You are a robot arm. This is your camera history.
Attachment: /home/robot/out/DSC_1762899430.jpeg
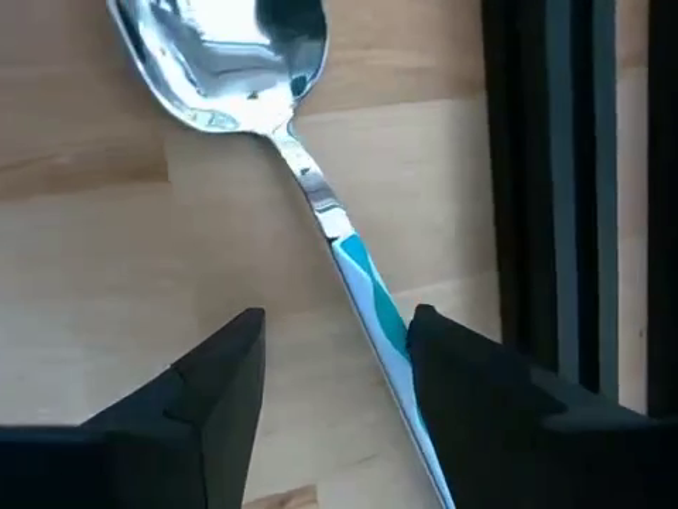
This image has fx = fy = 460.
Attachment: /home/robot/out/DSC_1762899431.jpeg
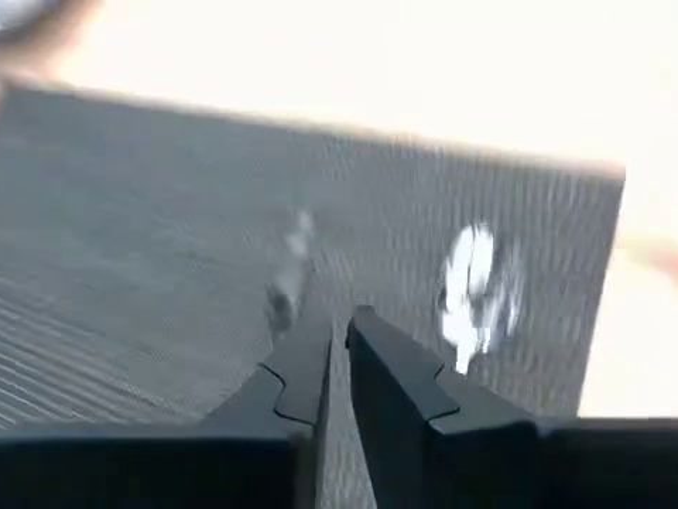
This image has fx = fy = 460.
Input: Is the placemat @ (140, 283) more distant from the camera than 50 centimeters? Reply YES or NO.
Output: NO.
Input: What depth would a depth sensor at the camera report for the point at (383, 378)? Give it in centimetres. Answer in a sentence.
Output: It's roughly 7.4 centimeters from the lens.
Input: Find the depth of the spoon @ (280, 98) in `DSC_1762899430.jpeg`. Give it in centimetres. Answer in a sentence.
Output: Its depth is about 10.1 centimeters.
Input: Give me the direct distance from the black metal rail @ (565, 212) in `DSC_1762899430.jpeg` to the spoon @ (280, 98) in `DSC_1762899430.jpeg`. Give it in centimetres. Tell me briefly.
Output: Roughly 7.5 centimeters.
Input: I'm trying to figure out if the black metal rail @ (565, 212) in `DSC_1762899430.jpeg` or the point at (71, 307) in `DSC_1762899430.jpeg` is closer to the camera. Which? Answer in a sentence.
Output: That's the point at (71, 307) in `DSC_1762899430.jpeg`.
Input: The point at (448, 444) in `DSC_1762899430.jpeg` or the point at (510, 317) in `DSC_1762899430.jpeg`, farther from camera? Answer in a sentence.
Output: The point at (510, 317) in `DSC_1762899430.jpeg` is further.
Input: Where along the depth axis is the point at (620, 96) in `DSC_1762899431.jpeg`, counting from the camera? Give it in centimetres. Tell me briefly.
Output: Looks like 26.8 centimeters.
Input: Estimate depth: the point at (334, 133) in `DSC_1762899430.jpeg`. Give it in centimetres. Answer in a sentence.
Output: It's roughly 11.2 centimeters from the lens.
